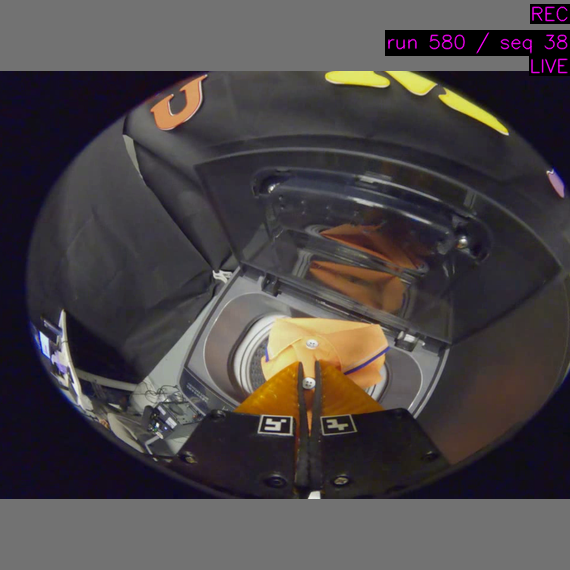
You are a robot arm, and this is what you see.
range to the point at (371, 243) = 0.135 m.
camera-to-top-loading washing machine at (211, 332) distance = 0.260 m.
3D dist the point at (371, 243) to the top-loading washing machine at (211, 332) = 0.245 m.
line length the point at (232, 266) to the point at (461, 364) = 1.103 m.
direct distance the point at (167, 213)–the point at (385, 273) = 0.875 m.
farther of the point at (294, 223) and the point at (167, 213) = The point at (167, 213).
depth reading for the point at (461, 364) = 0.130 m.
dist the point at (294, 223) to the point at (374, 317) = 0.166 m.
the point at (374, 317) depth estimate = 0.224 m.
